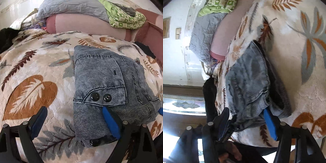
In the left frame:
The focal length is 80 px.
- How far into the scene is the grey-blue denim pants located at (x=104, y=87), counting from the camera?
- about 0.123 m
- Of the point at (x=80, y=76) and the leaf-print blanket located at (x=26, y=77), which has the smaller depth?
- the point at (x=80, y=76)
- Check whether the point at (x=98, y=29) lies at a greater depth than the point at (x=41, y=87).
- yes
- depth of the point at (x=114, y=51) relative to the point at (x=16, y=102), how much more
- about 0.215 m
